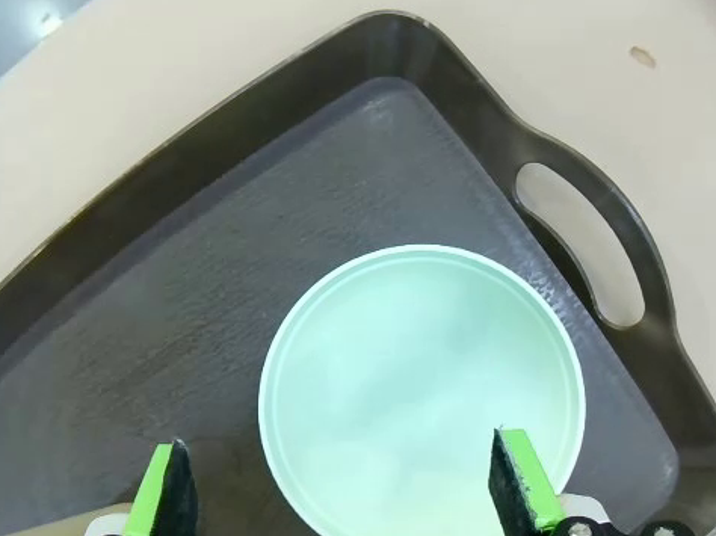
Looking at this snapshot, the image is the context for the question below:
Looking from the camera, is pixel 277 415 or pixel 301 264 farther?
pixel 301 264

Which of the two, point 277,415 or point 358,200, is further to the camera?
point 358,200

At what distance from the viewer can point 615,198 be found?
0.205 metres

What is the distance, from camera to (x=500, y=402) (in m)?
0.191

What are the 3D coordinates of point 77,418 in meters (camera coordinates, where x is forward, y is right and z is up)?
(0.248, -0.144, -0.075)

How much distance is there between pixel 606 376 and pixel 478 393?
7.6 centimetres

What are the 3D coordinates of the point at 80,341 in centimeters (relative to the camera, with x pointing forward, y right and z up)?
(25.5, -14.2, -3.6)

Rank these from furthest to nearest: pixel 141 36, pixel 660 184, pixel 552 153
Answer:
1. pixel 141 36
2. pixel 660 184
3. pixel 552 153

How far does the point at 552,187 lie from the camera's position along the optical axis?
247 mm

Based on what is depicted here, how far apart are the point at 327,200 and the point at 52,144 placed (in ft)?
0.566

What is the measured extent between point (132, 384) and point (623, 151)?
26.7 cm

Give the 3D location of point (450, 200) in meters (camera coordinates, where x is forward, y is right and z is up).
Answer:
(0.248, 0.042, 0.031)

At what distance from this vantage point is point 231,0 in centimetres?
28.5

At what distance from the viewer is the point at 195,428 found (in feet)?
0.789

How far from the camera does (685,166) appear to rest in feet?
0.795

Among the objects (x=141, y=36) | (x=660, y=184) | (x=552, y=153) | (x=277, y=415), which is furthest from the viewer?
(x=141, y=36)

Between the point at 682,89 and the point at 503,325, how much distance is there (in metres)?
0.180

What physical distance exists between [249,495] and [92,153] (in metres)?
0.200

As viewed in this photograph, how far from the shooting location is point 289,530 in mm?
229

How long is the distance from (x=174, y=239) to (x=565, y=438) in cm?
19.7

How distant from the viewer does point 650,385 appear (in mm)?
219

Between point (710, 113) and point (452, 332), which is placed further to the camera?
point (710, 113)

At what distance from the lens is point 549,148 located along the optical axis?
21.9cm
